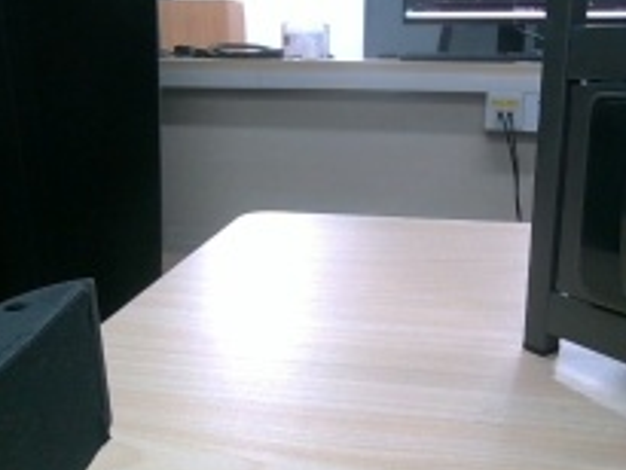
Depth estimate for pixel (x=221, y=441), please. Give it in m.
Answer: Somewhere near 0.16 meters.
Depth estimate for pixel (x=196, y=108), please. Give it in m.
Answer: Somewhere near 1.70 meters.
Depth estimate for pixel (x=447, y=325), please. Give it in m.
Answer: Somewhere near 0.24 meters.
